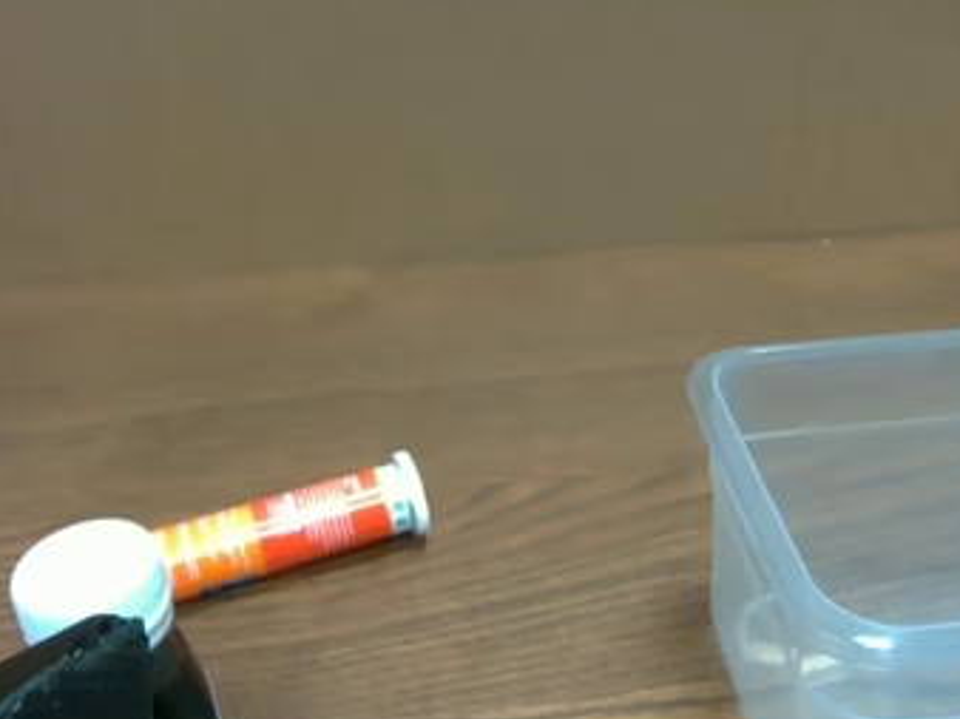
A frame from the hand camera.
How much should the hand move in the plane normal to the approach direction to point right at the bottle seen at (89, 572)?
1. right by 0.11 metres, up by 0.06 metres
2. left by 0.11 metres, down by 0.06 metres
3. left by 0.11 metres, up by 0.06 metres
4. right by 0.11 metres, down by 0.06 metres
2. left by 0.11 metres, down by 0.06 metres
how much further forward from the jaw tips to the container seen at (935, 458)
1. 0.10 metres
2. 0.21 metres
2. 0.21 metres
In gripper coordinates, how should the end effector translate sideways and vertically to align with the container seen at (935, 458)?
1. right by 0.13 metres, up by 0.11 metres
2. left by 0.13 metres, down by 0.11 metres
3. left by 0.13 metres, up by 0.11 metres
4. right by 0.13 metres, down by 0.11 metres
4. right by 0.13 metres, down by 0.11 metres
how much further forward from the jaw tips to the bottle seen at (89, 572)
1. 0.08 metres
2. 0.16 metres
1. 0.08 metres
